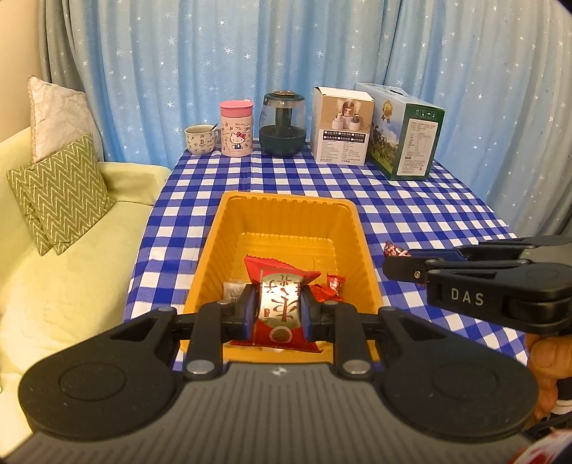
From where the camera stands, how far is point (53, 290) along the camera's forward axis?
0.653 m

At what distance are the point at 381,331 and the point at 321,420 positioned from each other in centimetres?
5.3

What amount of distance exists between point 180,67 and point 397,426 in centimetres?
109.0

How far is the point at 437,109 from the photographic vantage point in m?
0.511

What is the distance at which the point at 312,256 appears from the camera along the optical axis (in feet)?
1.367

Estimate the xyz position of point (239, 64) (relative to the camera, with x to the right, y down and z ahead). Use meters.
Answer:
(-0.137, -0.563, 0.801)

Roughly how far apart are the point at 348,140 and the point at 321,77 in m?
0.368

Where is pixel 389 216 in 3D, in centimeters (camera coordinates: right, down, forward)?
(22.4, -1.9, 50.5)

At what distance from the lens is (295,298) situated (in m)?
0.138

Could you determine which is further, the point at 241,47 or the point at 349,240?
the point at 241,47

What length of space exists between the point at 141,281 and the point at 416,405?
0.392 metres

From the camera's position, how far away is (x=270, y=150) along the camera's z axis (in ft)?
2.251

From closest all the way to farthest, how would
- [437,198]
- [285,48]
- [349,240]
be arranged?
[349,240], [437,198], [285,48]

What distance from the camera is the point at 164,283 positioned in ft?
1.166

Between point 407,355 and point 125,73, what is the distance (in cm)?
126.7

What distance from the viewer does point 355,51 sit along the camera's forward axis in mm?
653

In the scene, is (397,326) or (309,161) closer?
(397,326)

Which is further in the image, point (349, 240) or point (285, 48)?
point (285, 48)

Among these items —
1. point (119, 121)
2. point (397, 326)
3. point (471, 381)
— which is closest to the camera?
point (471, 381)

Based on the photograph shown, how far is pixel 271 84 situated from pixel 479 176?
3.146ft

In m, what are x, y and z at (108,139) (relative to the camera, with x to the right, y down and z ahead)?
(-0.829, -0.422, 1.060)

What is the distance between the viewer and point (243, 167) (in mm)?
633

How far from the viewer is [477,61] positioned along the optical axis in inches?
24.06
